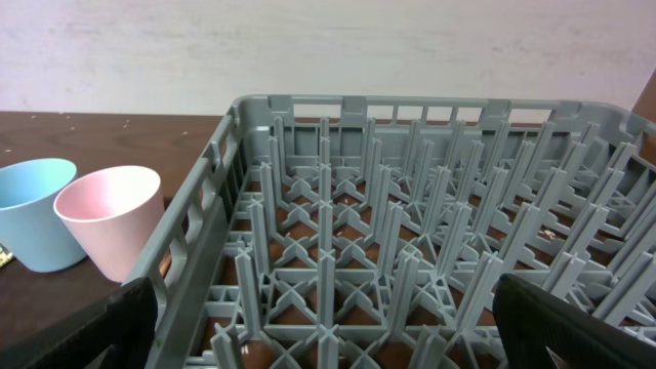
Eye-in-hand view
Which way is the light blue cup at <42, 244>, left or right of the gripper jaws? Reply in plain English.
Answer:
Left, I think.
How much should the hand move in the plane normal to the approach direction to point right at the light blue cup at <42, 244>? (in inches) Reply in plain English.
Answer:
It's 9.4 in to the left and 3.6 in down in the gripper's frame.
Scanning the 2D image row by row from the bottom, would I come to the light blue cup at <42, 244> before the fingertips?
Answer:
No.
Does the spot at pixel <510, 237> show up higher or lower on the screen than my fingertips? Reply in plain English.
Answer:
In the 2D image, the spot at pixel <510, 237> appears higher than the fingertips.
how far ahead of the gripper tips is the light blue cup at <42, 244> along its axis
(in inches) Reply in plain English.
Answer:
The light blue cup at <42, 244>: 6.2 in.
